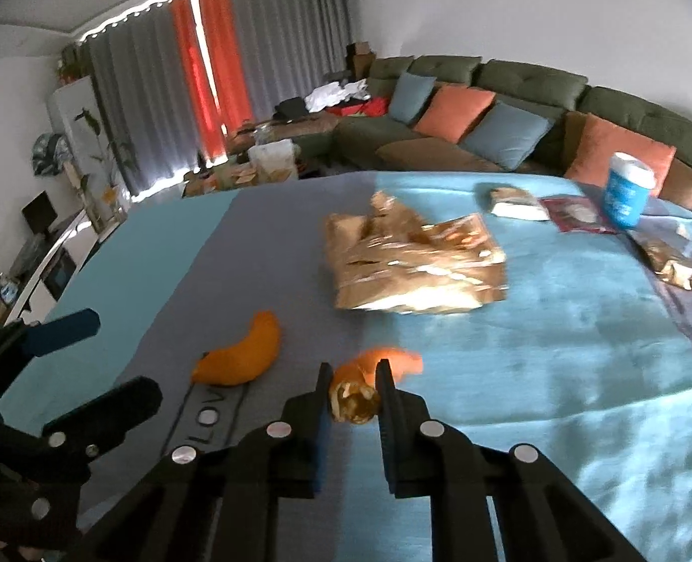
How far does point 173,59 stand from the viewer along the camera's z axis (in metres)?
2.376

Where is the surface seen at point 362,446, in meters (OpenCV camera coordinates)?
(0.007, 0.076, 0.129)

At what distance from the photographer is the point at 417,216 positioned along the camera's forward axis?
23.2 centimetres

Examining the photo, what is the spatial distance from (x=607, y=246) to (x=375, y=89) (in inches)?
109.17

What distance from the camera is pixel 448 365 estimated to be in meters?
0.156

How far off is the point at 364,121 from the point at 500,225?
6.903ft

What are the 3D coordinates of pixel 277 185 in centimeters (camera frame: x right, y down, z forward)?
(-8.3, -11.5, 35.7)

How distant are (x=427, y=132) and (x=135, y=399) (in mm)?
1900

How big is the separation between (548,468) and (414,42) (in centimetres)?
315.0

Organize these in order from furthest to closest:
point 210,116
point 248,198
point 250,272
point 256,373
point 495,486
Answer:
point 210,116
point 248,198
point 250,272
point 256,373
point 495,486

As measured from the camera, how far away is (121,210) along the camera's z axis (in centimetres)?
260.9

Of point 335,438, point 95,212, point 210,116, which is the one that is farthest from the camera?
point 210,116

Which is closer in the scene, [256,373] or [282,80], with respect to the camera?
[256,373]

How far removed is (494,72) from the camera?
136.2 cm

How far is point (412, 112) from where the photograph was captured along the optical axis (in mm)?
1829

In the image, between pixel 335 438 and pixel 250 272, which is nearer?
pixel 335 438

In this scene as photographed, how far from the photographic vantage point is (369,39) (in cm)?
275.4

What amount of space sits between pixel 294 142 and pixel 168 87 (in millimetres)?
2081

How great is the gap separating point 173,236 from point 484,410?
13.42 inches

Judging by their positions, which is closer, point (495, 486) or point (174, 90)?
point (495, 486)

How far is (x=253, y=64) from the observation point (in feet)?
9.138

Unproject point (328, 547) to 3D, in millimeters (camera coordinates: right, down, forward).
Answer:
(-8, 110, 92)

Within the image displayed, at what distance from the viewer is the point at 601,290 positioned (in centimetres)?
17.7
